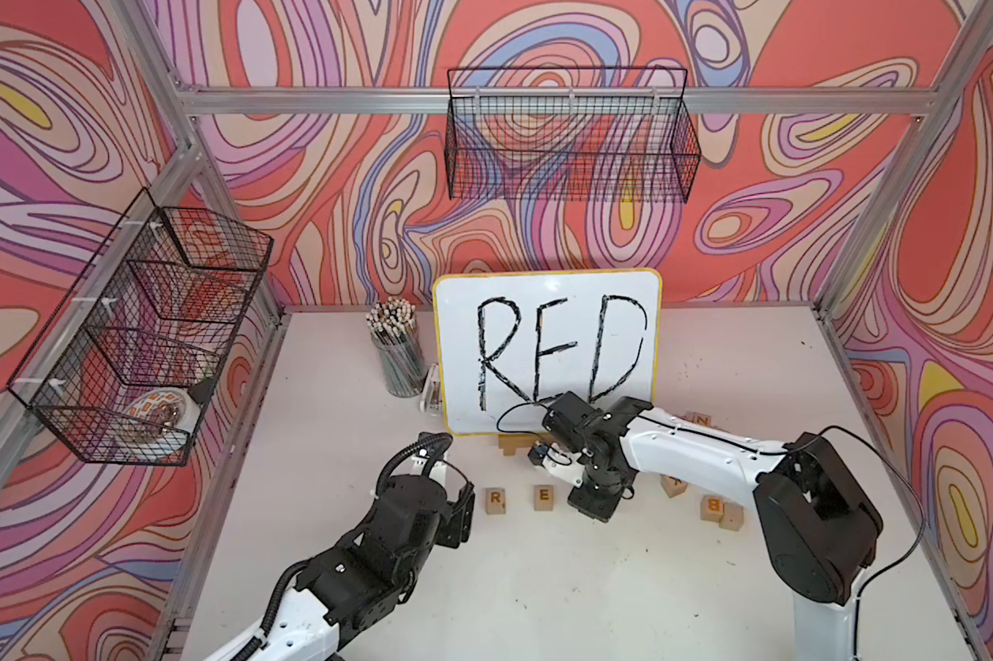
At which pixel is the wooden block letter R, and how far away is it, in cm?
(496, 501), 91.8 cm
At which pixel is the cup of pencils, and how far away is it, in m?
(393, 325), 0.947 m
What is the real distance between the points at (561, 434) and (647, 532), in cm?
26.8
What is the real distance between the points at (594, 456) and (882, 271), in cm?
76.4
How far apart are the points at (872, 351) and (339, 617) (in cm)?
105.6
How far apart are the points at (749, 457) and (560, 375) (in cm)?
42.0
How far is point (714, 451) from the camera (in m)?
0.57
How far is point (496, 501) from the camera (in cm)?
91.8
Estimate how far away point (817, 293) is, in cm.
125.2
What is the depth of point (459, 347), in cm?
90.6
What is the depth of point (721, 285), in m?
1.24
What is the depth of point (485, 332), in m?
0.90
